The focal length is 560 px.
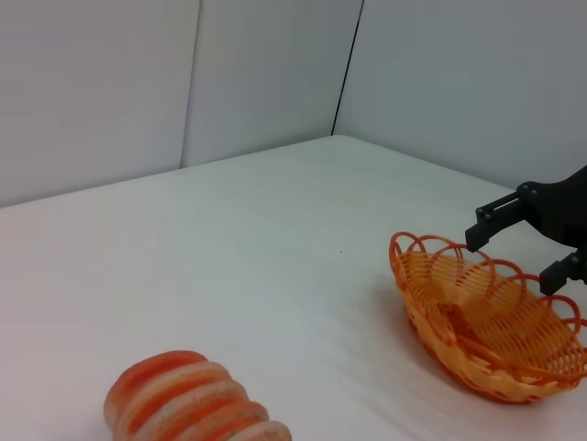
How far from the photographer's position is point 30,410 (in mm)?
273

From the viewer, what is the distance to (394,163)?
828mm

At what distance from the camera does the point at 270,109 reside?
2.388 feet

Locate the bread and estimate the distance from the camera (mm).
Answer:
(193,404), 234 mm

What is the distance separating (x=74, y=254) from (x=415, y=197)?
0.43 m

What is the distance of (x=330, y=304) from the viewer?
1.371 feet

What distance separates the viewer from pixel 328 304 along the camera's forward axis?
41.8 cm

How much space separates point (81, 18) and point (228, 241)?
0.694 feet

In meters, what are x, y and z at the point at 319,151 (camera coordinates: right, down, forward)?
(0.047, -0.105, 0.812)

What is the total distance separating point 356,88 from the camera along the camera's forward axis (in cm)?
88.4

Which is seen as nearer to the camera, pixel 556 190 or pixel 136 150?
pixel 556 190

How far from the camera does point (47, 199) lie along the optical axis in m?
0.48

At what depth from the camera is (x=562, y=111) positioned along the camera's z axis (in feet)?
2.46

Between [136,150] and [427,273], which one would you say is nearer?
[427,273]

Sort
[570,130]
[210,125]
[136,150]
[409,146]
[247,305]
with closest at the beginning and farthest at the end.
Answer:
1. [247,305]
2. [136,150]
3. [210,125]
4. [570,130]
5. [409,146]

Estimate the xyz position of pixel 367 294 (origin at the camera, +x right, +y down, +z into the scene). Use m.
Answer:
(0.063, 0.057, 0.444)

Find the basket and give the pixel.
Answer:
[486,332]

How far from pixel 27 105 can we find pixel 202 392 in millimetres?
304

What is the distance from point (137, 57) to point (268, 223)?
0.19 meters
